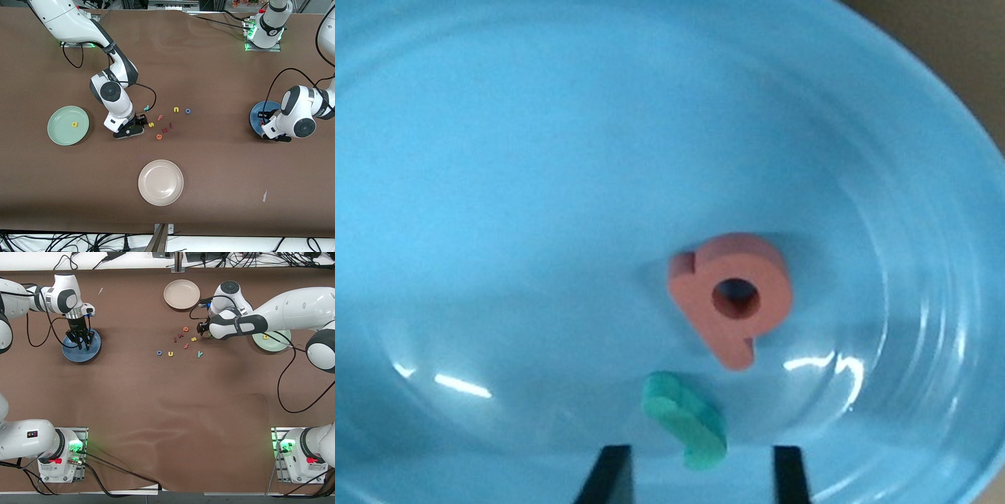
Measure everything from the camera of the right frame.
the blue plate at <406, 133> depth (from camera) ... 5.2 inches
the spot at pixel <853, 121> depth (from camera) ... 4.6 inches
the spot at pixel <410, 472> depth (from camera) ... 7.2 inches
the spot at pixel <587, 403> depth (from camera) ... 6.8 inches
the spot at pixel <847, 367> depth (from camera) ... 6.2 inches
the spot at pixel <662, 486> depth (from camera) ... 7.4 inches
